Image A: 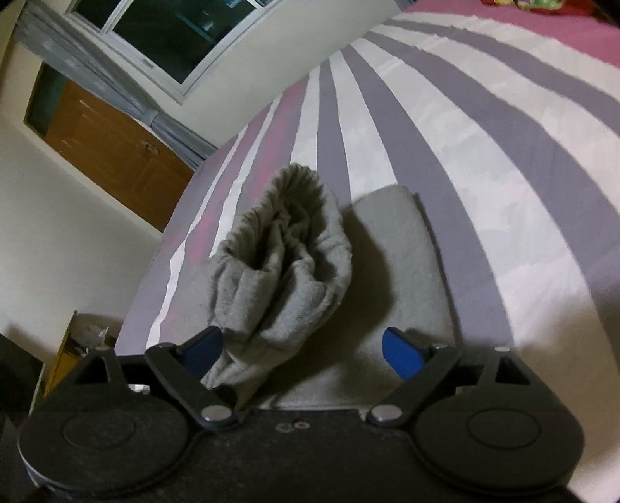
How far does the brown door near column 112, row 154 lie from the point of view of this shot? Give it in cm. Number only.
193.3
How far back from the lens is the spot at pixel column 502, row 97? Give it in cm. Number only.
20.7
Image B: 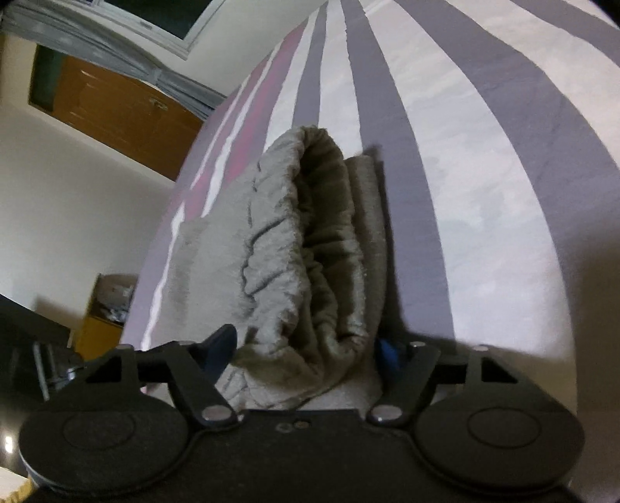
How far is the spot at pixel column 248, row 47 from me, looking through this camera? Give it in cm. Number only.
146.2
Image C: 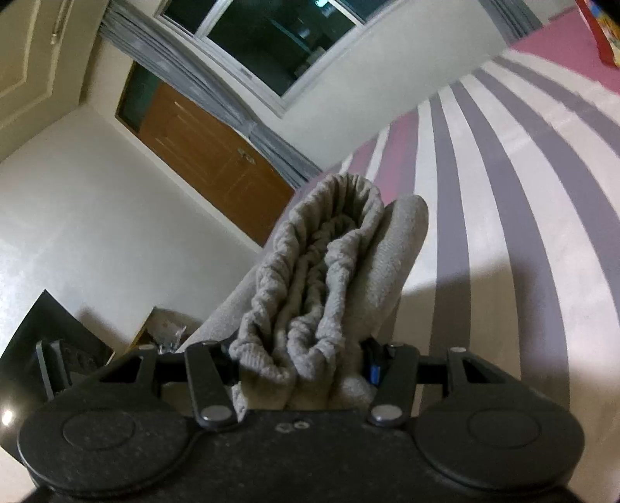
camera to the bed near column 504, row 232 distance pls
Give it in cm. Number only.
29.6
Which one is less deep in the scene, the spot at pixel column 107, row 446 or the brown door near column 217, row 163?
spot at pixel column 107, row 446
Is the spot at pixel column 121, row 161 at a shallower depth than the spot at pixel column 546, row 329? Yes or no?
No
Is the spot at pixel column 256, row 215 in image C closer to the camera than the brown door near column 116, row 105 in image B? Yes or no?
No
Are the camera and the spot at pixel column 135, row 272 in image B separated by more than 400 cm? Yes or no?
No
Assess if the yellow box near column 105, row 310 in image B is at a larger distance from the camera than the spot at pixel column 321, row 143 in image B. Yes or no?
Yes
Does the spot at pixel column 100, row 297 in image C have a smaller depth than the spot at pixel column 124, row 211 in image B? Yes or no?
Yes
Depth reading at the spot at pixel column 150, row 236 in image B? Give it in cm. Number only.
234.7
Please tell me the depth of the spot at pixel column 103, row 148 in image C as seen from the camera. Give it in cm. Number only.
212.9
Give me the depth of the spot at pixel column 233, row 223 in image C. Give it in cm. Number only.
284.8
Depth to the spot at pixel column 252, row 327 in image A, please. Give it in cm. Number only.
14.6
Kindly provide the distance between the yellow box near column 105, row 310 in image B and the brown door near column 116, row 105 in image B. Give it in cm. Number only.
165.5
